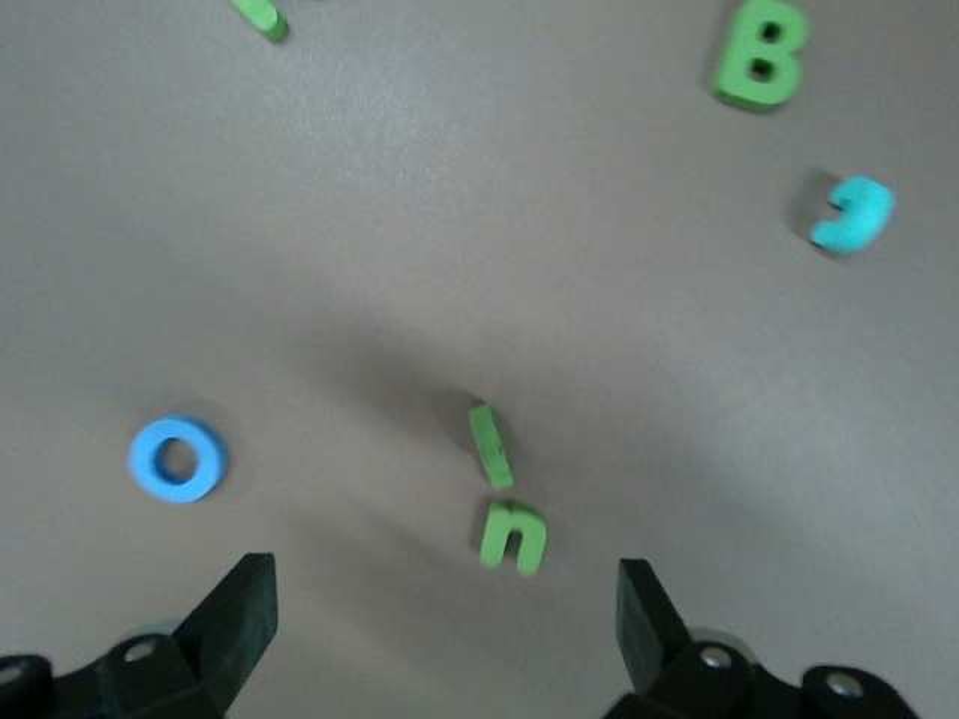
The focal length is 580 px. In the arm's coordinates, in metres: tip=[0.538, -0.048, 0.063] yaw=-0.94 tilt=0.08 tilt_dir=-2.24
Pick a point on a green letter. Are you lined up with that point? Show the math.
Green letter: pixel (760, 71)
Where the gripper would land: (454, 492)
Gap right in the image ≈ 0.114 m
Gap up in the image ≈ 0.156 m
Image right, in the arm's axes = (cos(yaw), sin(yaw)) = (cos(-0.94), sin(-0.94)) = (0.590, -0.808)
Image up, in the arm's axes = (-sin(yaw), cos(yaw)) = (0.808, 0.590)
Move = gap right * image right + gap up * image up = 0.114 * (0.590, -0.808) + 0.156 * (0.808, 0.590) = (0.193, 0.000) m
New position = tip + move = (0.538, -0.048) + (0.193, 0.000) = (0.731, -0.048) m
Distance to move = sqrt(0.193^2 + 0.000^2) = 0.193 m
Lined up (within 0.02 m)? 0.193 >= 0.02, so no
